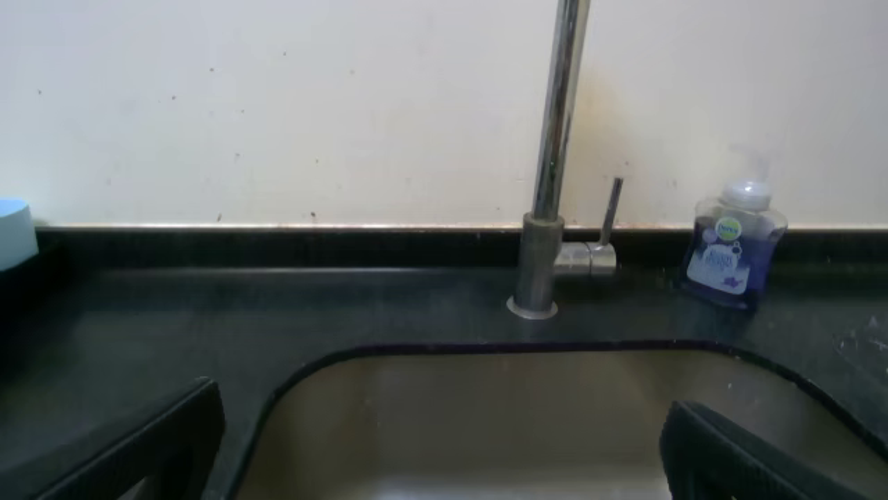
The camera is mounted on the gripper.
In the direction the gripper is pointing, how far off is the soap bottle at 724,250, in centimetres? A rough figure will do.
about 28 cm

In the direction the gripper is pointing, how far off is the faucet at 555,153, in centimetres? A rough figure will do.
about 26 cm

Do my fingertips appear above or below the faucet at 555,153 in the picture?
below

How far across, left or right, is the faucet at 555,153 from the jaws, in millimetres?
65 mm right

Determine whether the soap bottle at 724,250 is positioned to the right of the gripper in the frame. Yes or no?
yes

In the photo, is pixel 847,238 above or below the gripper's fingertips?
above

